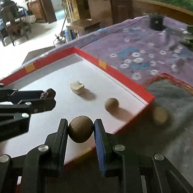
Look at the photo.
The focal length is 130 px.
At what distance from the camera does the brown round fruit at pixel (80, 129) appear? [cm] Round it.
11 cm
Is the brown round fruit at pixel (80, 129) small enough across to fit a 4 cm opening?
yep
